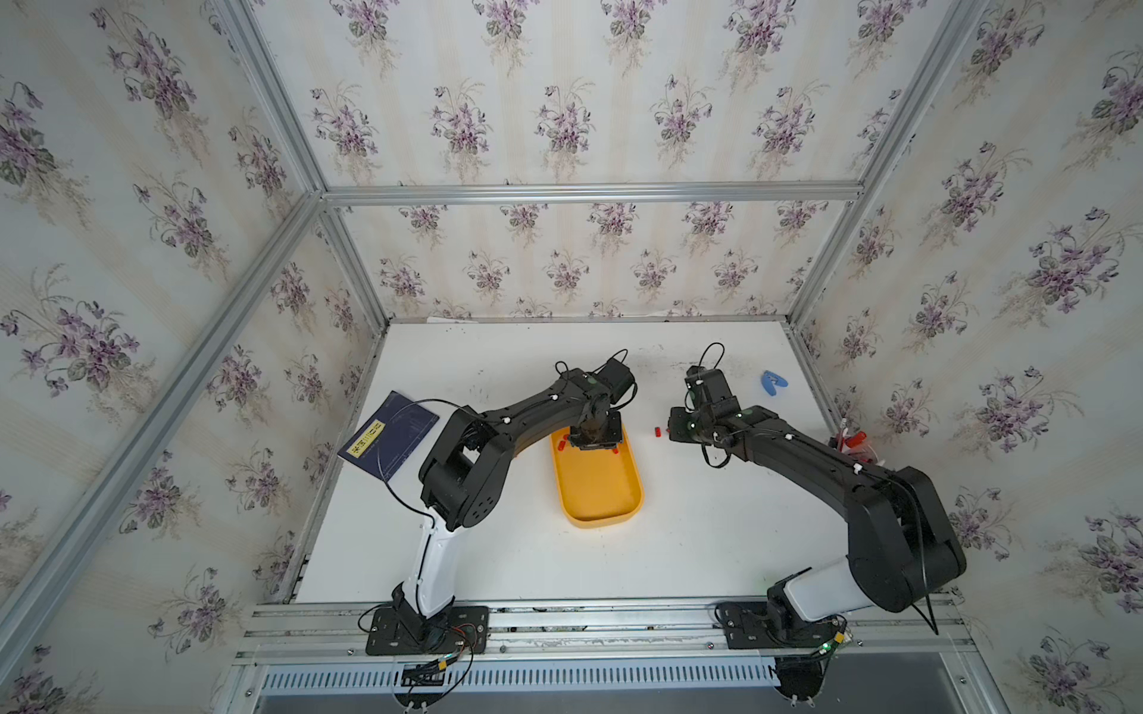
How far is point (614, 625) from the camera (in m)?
0.764
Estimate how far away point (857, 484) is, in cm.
47.5
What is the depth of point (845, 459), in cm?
52.0
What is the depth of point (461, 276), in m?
1.158
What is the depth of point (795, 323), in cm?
126.4
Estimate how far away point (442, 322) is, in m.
1.254
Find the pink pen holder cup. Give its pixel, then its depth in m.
(855, 442), 0.861 m
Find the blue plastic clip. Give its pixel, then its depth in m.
(770, 379), 1.082 m
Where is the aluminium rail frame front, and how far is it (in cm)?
(660, 634), 74.9 cm
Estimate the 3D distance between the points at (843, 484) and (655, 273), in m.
0.789
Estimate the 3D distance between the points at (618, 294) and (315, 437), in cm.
82.1
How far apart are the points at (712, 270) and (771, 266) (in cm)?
15.3
